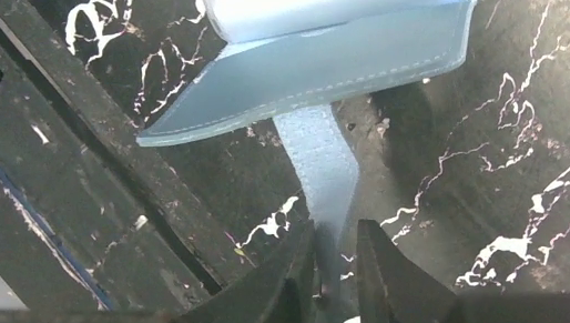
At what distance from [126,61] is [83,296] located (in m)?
0.146

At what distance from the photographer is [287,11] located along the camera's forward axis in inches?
6.91

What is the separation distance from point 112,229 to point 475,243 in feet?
0.649

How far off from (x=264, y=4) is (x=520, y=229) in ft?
0.442

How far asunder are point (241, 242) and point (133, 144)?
0.253ft

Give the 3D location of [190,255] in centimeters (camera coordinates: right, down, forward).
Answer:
(-5.0, 5.1, 26.8)

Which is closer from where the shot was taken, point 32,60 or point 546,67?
point 546,67

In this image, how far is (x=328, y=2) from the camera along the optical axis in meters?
0.169

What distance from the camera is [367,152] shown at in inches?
8.18

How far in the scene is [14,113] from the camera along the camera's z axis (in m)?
0.294

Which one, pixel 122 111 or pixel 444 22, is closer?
pixel 444 22

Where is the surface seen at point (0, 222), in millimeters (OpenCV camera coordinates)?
(-173, 38, 315)

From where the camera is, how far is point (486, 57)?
0.179 metres

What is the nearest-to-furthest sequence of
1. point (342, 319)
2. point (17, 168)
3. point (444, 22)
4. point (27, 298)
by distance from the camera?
1. point (444, 22)
2. point (342, 319)
3. point (17, 168)
4. point (27, 298)

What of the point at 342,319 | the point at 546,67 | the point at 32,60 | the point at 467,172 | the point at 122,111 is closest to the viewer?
the point at 546,67

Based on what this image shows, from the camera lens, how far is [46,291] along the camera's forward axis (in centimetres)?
31.4

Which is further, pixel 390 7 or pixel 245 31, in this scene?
pixel 245 31

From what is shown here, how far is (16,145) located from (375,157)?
21.5 centimetres

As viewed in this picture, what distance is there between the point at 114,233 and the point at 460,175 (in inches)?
7.66

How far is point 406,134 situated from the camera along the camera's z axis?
19.9 centimetres

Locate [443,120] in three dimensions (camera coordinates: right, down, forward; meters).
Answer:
(0.065, -0.017, 0.191)

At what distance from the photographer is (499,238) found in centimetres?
19.2

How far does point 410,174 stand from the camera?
0.202 meters
